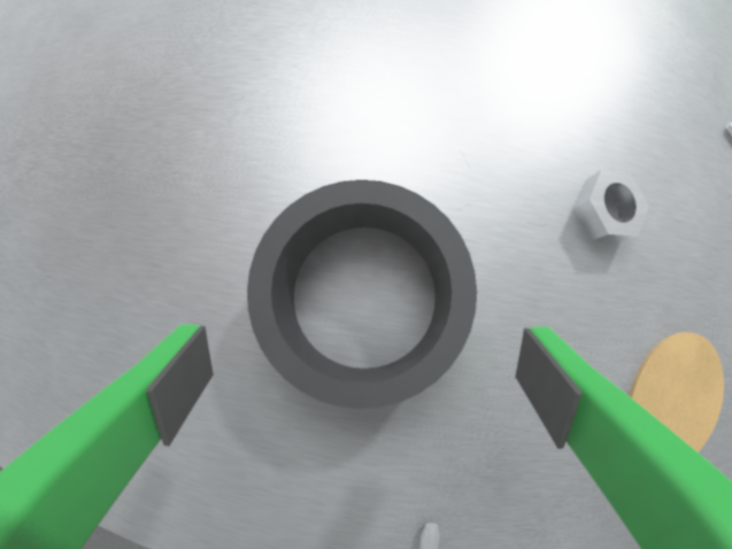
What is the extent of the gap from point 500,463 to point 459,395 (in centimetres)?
5.0

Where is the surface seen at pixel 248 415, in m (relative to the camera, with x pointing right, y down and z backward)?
(-0.065, 0.079, -0.206)

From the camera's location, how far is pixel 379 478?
0.657 ft

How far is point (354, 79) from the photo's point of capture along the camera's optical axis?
22.5 cm

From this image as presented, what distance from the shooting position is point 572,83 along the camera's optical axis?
8.74 inches

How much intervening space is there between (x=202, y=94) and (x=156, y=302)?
0.450 feet

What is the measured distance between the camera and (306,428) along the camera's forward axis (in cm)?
20.4

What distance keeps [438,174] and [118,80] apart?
24.4 cm

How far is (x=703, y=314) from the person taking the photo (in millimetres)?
203

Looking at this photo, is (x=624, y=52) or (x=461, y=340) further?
(x=624, y=52)

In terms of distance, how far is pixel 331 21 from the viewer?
23.0 cm

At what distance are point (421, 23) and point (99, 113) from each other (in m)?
0.241

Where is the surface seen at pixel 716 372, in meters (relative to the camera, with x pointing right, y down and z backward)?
(0.246, 0.071, -0.195)

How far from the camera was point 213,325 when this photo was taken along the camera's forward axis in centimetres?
21.1

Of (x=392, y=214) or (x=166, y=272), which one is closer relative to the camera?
(x=392, y=214)

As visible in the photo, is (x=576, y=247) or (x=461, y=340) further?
(x=576, y=247)

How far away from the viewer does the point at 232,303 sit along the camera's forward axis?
0.212 metres
